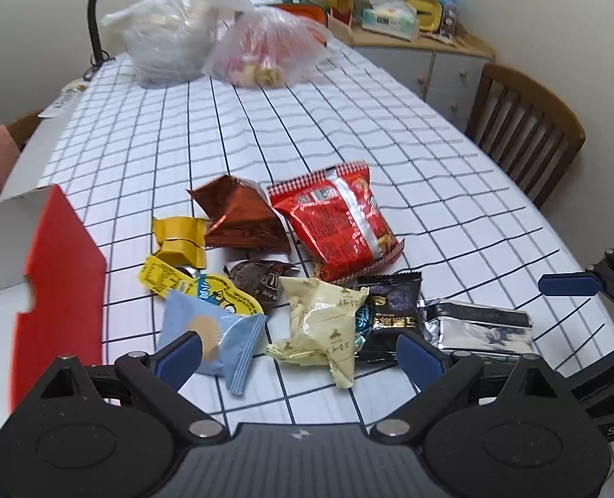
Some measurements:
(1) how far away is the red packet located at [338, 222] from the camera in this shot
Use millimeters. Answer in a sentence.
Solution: Relative to the camera, the red packet located at [338, 222] sits at a depth of 262 millimetres.
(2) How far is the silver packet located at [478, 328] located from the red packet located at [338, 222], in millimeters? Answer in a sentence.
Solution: In the real scene, the silver packet located at [478, 328] and the red packet located at [338, 222] are separated by 148 millimetres, point to point.
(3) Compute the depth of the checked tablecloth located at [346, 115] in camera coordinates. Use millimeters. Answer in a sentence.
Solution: The checked tablecloth located at [346, 115] appears at a camera distance of 462 millimetres.
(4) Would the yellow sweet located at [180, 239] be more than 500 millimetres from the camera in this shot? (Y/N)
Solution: N
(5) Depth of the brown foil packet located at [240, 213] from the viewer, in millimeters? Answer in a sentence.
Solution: The estimated depth of the brown foil packet located at [240, 213] from the camera is 258 millimetres.
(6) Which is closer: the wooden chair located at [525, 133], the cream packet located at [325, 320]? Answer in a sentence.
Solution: Of the two, the wooden chair located at [525, 133] and the cream packet located at [325, 320], the one nearest the camera is the cream packet.
